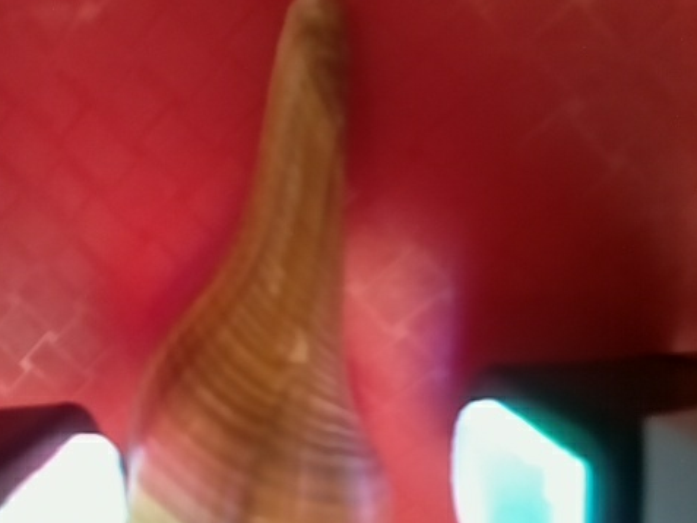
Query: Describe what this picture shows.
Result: A blurry close-up shows a brown, ridged object that narrows toward the top, lying over a red patterned surface, with dark and brightly lit gripper parts at the bottom edges.
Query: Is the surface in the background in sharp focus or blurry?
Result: Somewhat blurry
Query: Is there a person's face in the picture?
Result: No
Query: please estimate depth for the point located at 599,101
Answer in m.
Result: roughly 0.057 meters
